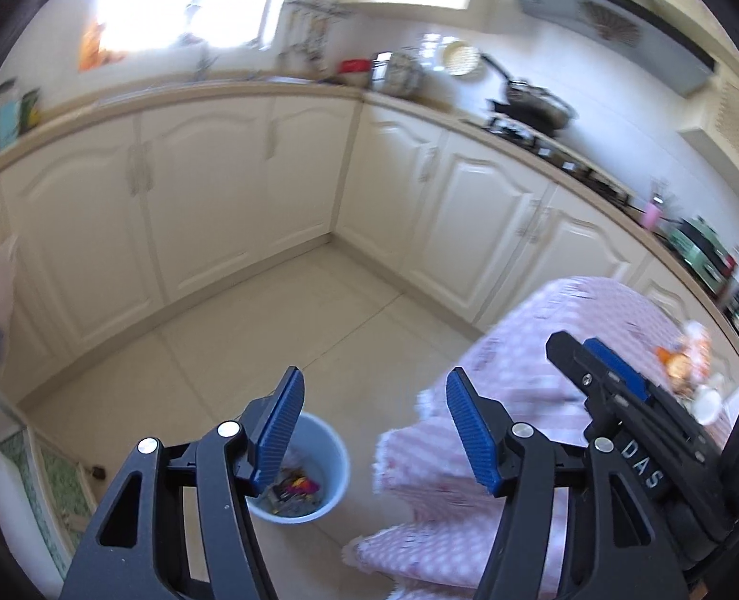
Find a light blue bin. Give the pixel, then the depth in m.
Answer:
(338,465), 0.540 m

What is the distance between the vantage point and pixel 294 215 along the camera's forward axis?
115.9 cm

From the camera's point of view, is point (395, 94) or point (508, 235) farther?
point (395, 94)

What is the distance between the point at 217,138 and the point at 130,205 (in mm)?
315

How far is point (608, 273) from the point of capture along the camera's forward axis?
0.720 m

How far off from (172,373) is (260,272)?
1.902 feet

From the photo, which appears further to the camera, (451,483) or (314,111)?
(314,111)

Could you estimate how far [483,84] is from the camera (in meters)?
1.121

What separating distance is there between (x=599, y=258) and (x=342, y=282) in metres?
1.026

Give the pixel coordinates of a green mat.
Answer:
(63, 485)

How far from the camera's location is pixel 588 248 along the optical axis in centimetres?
74.0

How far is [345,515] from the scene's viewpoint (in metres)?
0.620

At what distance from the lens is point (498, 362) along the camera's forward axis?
35.4 cm

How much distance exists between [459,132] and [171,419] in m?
1.293

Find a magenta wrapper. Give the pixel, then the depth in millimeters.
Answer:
[301, 486], 609 millimeters

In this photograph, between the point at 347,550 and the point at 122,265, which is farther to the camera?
the point at 122,265

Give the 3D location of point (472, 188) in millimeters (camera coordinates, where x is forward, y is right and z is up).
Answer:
(921, 352, 385)

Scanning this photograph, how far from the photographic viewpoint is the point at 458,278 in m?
1.122

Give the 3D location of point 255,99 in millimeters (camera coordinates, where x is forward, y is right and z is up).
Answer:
(679, -343, 594)

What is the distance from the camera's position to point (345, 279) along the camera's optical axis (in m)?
1.316
